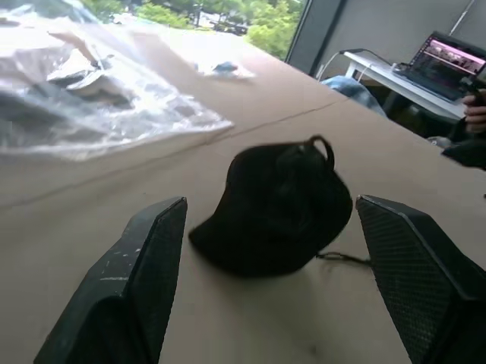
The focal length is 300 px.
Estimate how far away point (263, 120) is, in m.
0.425
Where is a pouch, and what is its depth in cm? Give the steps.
Location: (276, 208)
Opposite edges: (227, 177), (333, 239)
Span in the image = √((333 - 227)² + (239 - 177)²) = 123 px
Physical span ≈ 8.5 cm
Distance from the camera = focal length · physical span / span in the image = 300 · 8.5 / 123 = 20.7 cm
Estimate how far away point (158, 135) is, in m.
0.306
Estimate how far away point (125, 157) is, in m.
0.267
